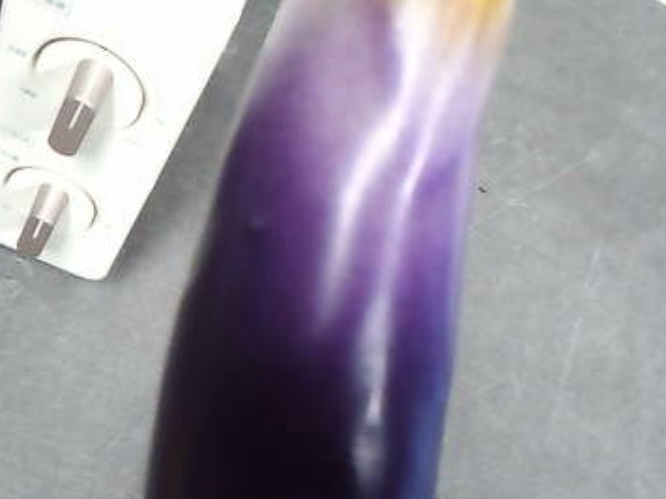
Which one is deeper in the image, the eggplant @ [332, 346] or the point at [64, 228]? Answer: point at [64, 228]
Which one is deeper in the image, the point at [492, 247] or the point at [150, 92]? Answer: point at [492, 247]
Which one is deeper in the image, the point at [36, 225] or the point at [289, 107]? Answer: point at [36, 225]
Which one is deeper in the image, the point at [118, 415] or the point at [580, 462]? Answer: point at [580, 462]
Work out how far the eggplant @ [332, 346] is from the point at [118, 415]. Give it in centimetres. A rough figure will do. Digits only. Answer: 31
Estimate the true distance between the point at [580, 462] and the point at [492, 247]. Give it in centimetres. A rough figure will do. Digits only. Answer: 14
